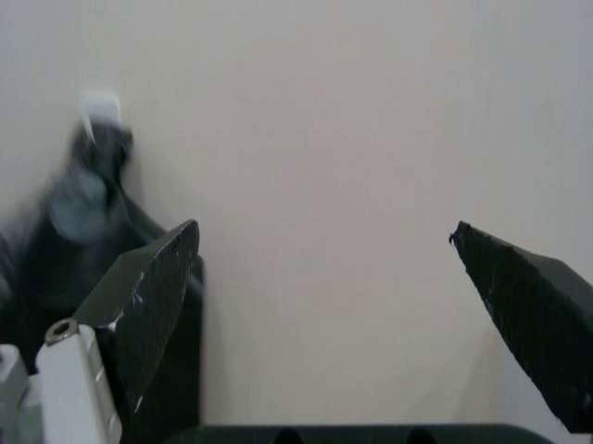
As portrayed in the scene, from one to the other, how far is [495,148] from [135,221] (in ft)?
1.762

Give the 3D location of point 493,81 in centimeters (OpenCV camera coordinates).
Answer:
(31.5, -16.7, 46.7)

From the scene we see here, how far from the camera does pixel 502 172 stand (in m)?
0.481

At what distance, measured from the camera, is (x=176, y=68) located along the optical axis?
40.9 centimetres

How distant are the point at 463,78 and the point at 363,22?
17.1 centimetres

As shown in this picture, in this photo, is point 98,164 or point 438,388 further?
point 438,388

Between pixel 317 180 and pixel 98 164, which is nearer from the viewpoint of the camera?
pixel 98 164

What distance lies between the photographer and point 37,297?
1.157 feet

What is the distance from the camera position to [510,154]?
0.481 metres

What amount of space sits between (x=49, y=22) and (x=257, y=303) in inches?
15.32

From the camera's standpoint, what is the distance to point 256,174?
433 millimetres

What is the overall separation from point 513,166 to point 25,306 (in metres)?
0.701

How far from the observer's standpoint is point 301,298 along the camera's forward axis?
0.457m

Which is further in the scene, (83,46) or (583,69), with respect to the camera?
(583,69)

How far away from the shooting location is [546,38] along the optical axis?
474 mm

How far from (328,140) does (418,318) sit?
25.9 centimetres

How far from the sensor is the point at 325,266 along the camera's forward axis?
1.500 ft

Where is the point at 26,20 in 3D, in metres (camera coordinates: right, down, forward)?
(-0.338, -0.193, 0.381)

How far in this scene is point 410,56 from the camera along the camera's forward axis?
447mm

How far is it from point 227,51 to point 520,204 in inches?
19.50

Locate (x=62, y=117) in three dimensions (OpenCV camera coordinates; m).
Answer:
(-0.304, -0.106, 0.396)
